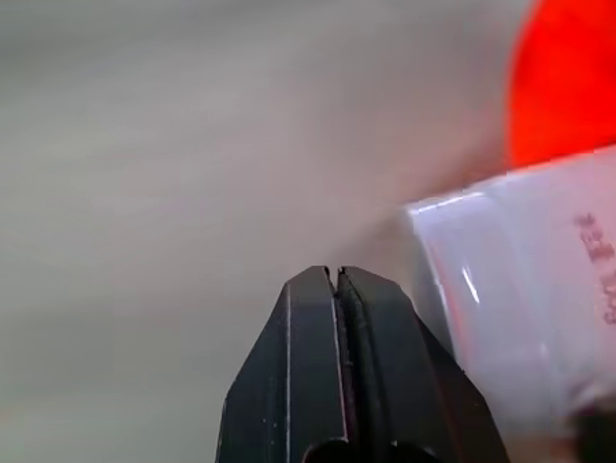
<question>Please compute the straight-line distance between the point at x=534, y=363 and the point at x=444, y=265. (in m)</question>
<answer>0.02 m</answer>
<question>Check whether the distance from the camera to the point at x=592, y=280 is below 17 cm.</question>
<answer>yes</answer>
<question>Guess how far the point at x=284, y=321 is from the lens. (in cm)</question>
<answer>7 cm</answer>
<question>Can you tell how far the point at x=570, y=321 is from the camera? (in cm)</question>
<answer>8 cm</answer>
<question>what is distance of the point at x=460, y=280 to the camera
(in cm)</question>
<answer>9 cm</answer>
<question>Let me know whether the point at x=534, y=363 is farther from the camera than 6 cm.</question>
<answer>yes</answer>
